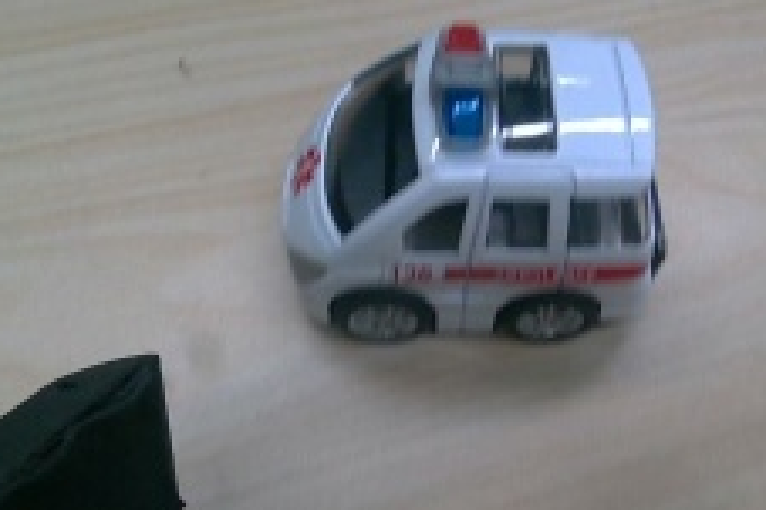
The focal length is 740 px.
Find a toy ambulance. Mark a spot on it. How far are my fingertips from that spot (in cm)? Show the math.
Where the fingertips would meet: at (524, 393), depth ≈ 11.4 cm
Toy ambulance: at (480, 187), depth ≈ 10.2 cm
Forward = object depth − fingertip depth = 10.2 − 11.4 = -1.2 cm
Right of the fingertips ≈ -0.7 cm
Down from the fingertips ≈ -2.9 cm
Total distance = √(forward² + right² + down²) = √((-1.2)² + (-0.7)² + (-2.9)²) = 3.2 cm
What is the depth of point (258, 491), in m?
0.118
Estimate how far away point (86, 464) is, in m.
0.069
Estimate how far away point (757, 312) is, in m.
0.137
